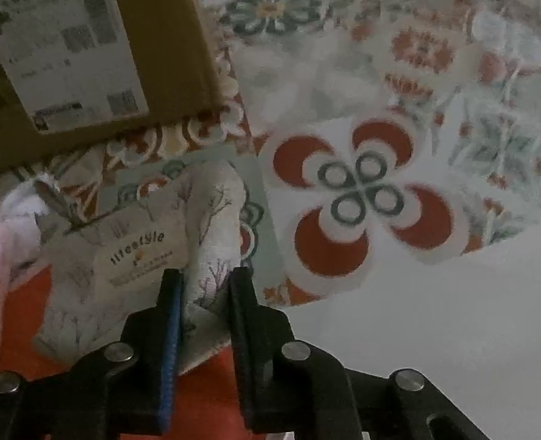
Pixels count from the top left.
- camera depth of the spot at (x=5, y=333) (mm): 147
- the spot at (x=481, y=350) z distance from camera (mm): 132
- the spot at (x=355, y=366) distance from lens (mm): 137
- less depth (the spot at (x=336, y=390) vs the spot at (x=47, y=301)): spot at (x=336, y=390)
- the spot at (x=384, y=299) z distance from camera (mm): 150
- the spot at (x=253, y=378) depth (mm): 77
